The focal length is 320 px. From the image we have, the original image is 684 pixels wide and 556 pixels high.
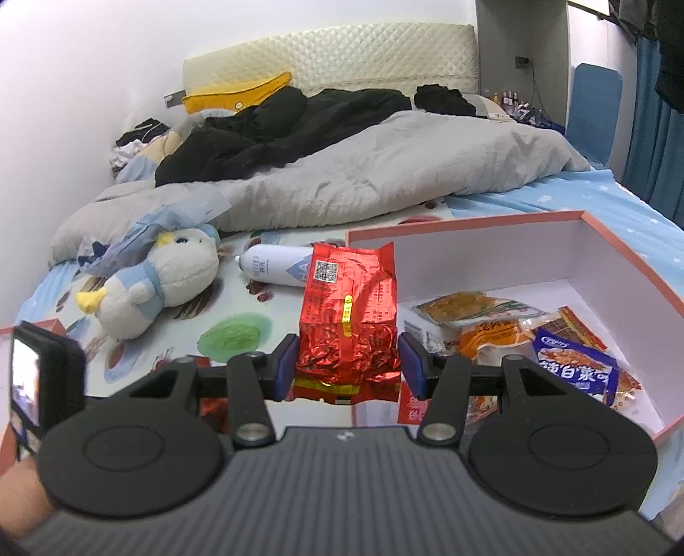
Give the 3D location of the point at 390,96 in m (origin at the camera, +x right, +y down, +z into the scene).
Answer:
(0.126, -0.487, 0.827)

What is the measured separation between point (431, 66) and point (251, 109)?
1255 millimetres

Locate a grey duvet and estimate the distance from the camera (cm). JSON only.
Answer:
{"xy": [384, 170], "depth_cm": 60.6}

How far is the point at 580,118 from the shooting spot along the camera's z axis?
127.5cm

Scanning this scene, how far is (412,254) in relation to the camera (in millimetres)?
378

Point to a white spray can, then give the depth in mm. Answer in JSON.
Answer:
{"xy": [273, 265], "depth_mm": 448}

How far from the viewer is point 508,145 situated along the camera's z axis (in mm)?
614

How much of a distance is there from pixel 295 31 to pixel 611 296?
1.98 meters

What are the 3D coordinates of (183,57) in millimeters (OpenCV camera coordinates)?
(-1050, -1319, 1510)

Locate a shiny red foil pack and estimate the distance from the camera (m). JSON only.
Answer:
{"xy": [349, 312], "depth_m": 0.153}

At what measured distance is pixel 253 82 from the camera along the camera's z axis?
1.54m

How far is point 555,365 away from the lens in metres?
0.25

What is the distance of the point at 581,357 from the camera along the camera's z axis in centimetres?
25.7

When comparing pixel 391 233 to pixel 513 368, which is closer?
pixel 513 368

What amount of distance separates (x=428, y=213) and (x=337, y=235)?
18.4 centimetres

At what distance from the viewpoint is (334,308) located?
154mm

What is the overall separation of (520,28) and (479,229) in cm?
205.3

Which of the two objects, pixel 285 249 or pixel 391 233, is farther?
pixel 285 249

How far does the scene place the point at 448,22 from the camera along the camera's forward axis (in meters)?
1.47

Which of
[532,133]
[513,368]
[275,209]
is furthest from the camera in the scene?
[532,133]
